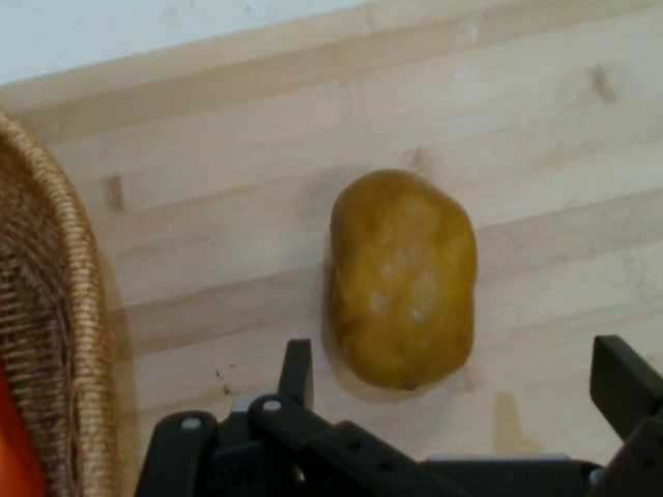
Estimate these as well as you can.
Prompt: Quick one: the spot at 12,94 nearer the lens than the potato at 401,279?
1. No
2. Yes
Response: 1. No

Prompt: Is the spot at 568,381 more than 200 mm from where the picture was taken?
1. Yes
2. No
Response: 1. Yes

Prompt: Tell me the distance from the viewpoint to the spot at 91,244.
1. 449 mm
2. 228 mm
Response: 2. 228 mm

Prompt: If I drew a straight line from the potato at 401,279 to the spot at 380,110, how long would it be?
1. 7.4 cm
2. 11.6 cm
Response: 2. 11.6 cm

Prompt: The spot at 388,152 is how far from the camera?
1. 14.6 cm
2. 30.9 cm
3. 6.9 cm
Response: 2. 30.9 cm

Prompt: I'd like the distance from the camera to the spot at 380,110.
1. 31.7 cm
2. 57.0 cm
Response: 1. 31.7 cm

